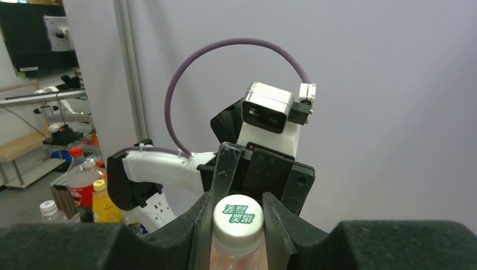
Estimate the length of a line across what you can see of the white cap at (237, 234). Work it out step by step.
True size: about 3.0 cm
Edges: (237, 256), (238, 195)
Size in pixels = sqrt((238 - 237)^2 + (256 - 195)^2) = 61 px
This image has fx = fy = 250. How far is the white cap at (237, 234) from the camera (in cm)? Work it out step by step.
Distance = focal length * true size / size in pixels = 250 * 3.0 / 61 = 12.3 cm
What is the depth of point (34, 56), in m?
1.03
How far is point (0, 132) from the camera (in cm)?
224.8
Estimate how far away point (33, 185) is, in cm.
242.7
